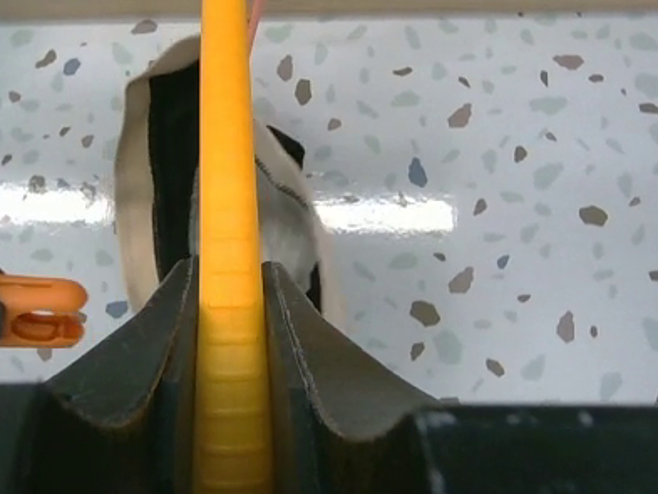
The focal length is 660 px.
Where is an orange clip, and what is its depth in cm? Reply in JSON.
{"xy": [46, 317], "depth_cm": 19.5}
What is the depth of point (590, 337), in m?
0.443
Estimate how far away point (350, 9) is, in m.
0.494
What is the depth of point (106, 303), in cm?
48.1
